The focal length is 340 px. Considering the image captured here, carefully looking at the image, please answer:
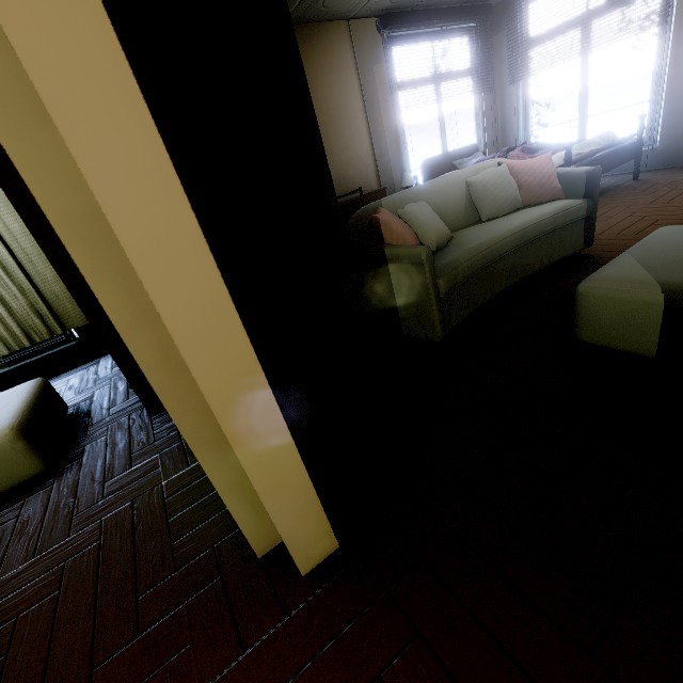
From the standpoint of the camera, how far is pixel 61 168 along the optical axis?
71cm

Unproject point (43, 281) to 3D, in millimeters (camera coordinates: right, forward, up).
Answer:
(-2984, 3416, 603)

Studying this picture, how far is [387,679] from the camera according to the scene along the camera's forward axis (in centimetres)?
87

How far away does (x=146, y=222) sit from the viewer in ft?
2.19

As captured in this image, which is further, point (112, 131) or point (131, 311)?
point (131, 311)

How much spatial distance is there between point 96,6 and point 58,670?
5.79ft

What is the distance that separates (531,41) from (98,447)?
24.4 feet

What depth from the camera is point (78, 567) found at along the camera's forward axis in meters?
1.43

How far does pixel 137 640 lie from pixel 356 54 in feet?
19.8

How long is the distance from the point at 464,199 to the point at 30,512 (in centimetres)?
349

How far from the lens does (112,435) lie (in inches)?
90.9

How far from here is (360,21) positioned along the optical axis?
4.52 meters

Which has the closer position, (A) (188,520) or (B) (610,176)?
(A) (188,520)

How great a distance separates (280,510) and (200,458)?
0.29 metres

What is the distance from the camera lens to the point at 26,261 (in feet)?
10.9

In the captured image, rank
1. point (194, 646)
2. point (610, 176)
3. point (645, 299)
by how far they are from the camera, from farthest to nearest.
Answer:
point (610, 176), point (645, 299), point (194, 646)

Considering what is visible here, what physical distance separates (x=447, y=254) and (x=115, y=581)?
2.37 metres

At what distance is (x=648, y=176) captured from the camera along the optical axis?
457cm

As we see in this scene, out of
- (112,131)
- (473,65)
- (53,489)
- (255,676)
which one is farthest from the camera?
(473,65)

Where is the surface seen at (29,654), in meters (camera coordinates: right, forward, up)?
(-1.06, 1.17, -1.07)

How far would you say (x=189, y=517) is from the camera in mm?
1511

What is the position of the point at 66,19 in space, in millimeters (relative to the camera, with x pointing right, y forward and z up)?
(-437, 543, 512)

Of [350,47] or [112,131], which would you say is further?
[350,47]
